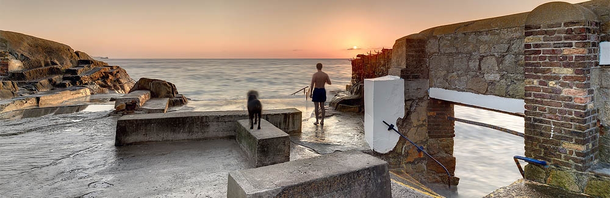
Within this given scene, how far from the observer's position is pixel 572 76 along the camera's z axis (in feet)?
9.37

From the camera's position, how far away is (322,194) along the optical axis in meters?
2.21

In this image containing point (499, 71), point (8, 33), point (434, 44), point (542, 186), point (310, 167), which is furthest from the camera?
point (8, 33)

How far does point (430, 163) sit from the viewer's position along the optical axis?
16.4 feet

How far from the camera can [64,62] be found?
19.4 m

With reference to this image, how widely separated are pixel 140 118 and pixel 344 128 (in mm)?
3881

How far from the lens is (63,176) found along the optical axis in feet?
11.3

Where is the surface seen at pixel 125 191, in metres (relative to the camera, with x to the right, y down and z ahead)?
(-1.80, 0.93, 3.06)

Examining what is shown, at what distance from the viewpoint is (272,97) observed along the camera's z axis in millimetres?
21578

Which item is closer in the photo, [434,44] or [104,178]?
[104,178]

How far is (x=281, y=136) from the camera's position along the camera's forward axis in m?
3.89

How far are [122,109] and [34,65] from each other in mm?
14180

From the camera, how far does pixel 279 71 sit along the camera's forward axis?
215 ft

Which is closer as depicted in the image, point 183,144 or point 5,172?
point 5,172

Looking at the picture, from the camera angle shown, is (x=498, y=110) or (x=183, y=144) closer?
(x=498, y=110)

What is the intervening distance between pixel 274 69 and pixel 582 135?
72.0m

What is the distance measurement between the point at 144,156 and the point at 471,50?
468cm

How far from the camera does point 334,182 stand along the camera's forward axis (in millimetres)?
2256

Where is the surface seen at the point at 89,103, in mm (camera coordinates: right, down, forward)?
(-7474, 148, 10578)

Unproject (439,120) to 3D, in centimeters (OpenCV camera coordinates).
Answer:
(220, 35, 499)

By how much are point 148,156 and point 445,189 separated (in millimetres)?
4597

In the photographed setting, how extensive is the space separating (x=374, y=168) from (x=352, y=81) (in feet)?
55.8

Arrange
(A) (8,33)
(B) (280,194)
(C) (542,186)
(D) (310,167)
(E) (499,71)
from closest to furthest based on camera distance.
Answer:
(B) (280,194) → (D) (310,167) → (C) (542,186) → (E) (499,71) → (A) (8,33)
